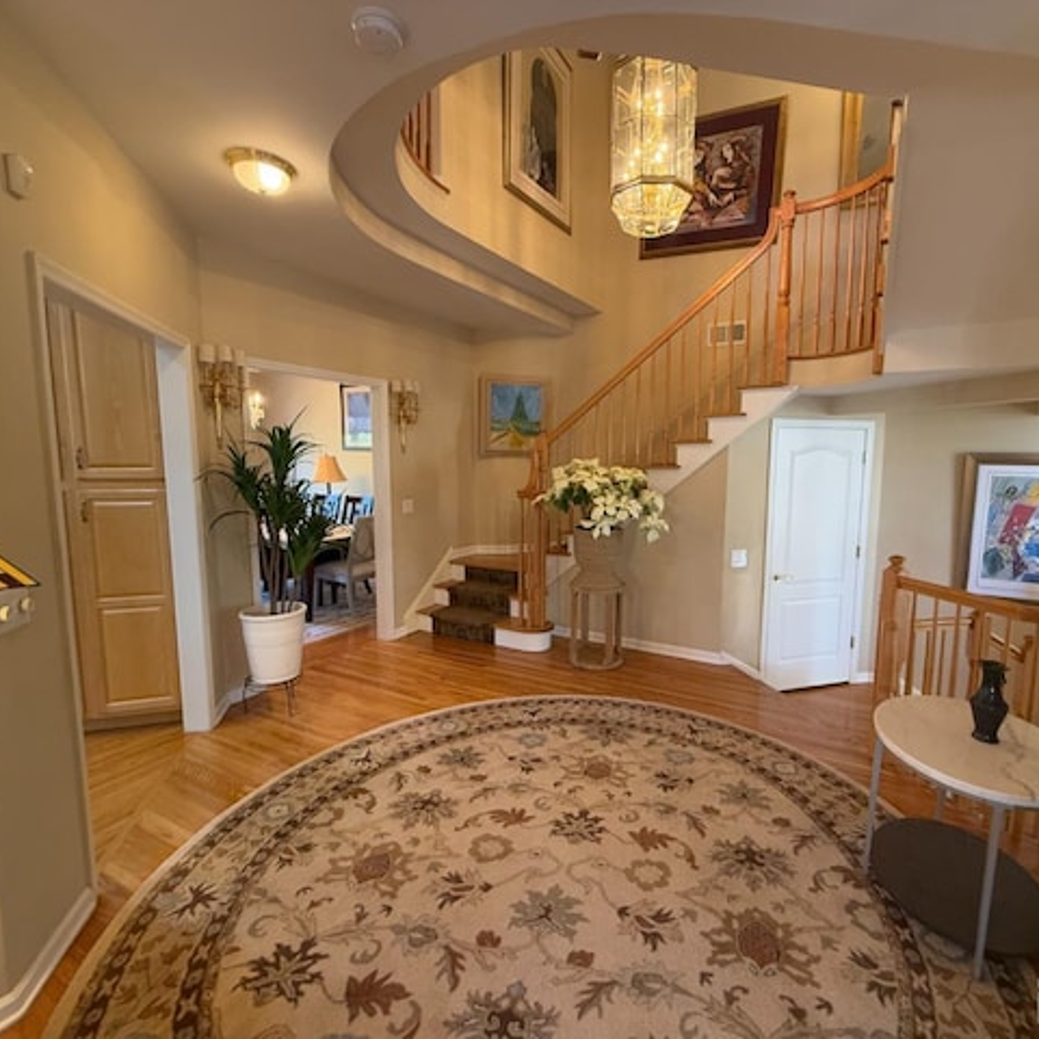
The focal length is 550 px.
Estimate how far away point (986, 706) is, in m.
1.879
